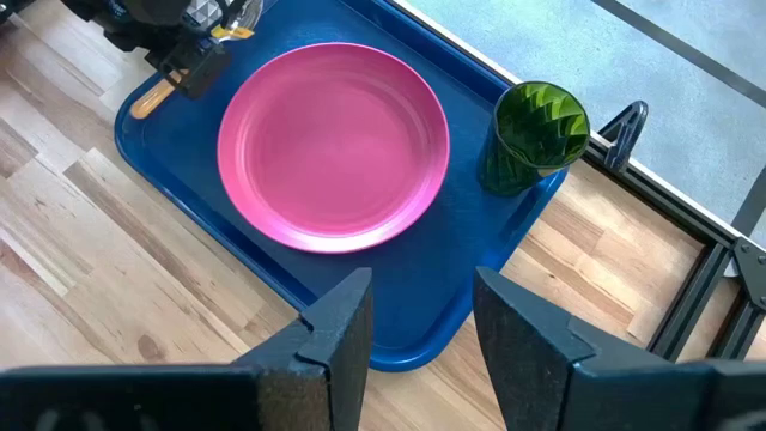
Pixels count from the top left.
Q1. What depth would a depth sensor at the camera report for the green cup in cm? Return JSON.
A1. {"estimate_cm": 42.9}

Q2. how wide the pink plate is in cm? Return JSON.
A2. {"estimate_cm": 24.9}

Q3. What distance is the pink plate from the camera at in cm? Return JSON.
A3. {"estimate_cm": 45.6}

